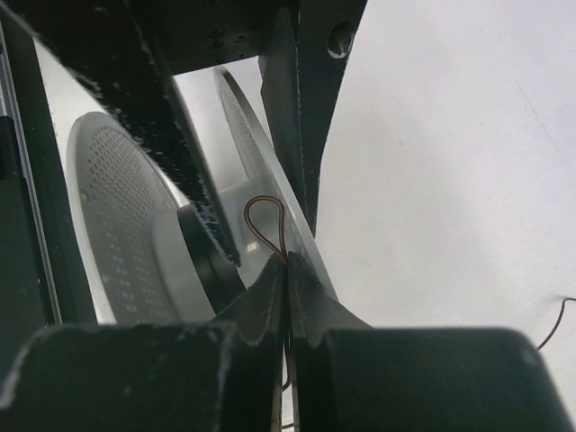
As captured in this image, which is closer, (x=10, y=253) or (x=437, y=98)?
(x=10, y=253)

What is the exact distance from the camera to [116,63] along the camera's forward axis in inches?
2.98

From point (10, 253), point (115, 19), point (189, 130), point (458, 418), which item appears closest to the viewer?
point (458, 418)

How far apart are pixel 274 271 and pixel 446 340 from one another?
0.291 ft

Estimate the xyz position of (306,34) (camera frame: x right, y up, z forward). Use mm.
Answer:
(4, 47, 87)

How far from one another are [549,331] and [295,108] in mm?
311

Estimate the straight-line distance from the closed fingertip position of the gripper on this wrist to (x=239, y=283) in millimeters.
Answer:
30

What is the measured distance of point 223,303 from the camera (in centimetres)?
16.7

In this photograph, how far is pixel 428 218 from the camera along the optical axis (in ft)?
1.023

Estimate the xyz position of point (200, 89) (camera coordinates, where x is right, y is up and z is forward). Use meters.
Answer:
(-0.086, 0.127, 0.338)

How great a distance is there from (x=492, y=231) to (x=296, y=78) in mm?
283

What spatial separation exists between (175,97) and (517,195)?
0.329 metres

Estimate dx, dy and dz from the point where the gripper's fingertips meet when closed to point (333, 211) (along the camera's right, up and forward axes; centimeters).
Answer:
(4.1, 2.5, 16.2)

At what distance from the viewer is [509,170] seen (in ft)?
1.064

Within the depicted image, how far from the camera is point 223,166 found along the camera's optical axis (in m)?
0.319

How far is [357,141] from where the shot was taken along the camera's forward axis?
329mm

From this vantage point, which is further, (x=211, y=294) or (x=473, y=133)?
(x=473, y=133)

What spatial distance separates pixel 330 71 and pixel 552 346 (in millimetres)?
316

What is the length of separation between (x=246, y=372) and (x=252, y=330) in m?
0.029

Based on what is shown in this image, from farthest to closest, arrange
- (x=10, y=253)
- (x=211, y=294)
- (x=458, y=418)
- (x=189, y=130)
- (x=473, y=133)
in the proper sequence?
1. (x=473, y=133)
2. (x=10, y=253)
3. (x=211, y=294)
4. (x=189, y=130)
5. (x=458, y=418)

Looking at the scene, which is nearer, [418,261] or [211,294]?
[211,294]

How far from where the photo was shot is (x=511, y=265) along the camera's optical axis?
0.303 m

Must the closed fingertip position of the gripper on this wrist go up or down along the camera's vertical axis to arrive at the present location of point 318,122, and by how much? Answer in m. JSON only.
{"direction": "up", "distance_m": 0.048}

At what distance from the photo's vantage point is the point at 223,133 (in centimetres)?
32.7

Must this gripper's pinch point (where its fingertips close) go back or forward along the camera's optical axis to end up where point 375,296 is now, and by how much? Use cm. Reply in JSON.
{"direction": "forward", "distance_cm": 14.5}

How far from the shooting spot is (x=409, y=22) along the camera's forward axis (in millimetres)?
363

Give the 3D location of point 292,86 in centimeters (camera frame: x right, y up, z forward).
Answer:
(0.1, 3.9, 10.2)
